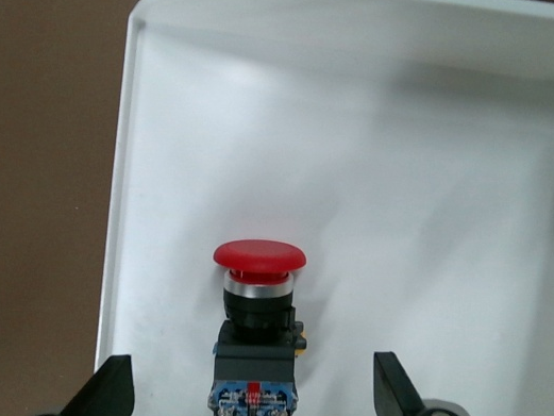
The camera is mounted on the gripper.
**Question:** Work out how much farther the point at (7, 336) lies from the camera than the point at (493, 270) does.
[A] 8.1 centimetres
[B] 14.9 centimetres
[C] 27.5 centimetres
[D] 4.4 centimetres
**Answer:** [B] 14.9 centimetres

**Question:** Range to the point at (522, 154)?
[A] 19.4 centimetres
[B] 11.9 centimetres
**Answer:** [A] 19.4 centimetres

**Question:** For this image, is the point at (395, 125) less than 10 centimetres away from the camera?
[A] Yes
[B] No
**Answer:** [B] No

